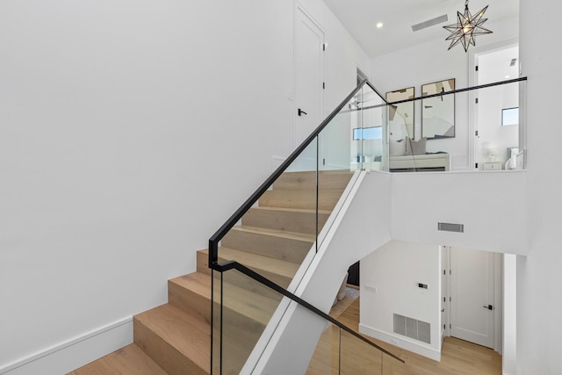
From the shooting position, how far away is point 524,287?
2.70m

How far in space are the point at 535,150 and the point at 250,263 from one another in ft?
8.78

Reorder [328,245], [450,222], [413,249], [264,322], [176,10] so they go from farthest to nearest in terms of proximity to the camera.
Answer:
[413,249] > [450,222] > [176,10] > [328,245] > [264,322]

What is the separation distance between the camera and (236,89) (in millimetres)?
3025

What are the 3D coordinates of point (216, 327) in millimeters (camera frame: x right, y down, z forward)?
(-316, 684, 1314)

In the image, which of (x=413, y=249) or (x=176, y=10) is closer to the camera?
(x=176, y=10)

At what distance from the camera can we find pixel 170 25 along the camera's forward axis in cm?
238

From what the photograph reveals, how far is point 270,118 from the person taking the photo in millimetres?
3516

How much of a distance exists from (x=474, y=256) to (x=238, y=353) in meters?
6.00

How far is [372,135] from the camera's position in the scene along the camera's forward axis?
122 inches

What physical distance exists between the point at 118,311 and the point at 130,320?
126mm

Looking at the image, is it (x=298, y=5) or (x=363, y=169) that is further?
(x=298, y=5)

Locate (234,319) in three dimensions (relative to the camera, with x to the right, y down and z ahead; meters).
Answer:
(-0.23, 0.67, 1.36)

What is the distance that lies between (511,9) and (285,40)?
4378 mm

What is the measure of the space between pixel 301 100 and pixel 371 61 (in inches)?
148

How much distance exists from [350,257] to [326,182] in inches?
30.8

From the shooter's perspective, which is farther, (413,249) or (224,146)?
(413,249)

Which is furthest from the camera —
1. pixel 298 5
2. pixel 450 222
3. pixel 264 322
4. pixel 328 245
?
pixel 298 5

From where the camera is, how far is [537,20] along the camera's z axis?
233 cm

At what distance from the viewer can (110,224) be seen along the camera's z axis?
6.46 ft

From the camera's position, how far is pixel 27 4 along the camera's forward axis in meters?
1.63

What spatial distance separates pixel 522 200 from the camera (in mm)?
2729

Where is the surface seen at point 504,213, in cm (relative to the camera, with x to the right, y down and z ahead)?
(233, 27, 280)
